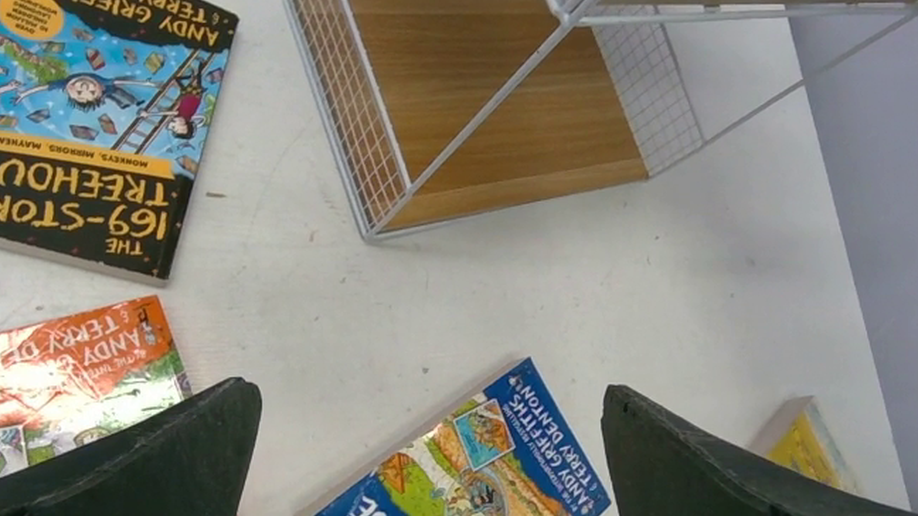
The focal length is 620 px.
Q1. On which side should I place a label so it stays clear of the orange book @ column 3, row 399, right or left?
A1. Right.

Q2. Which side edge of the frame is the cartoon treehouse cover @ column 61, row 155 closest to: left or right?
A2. Left.

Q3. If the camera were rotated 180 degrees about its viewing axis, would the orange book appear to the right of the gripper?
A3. Yes.

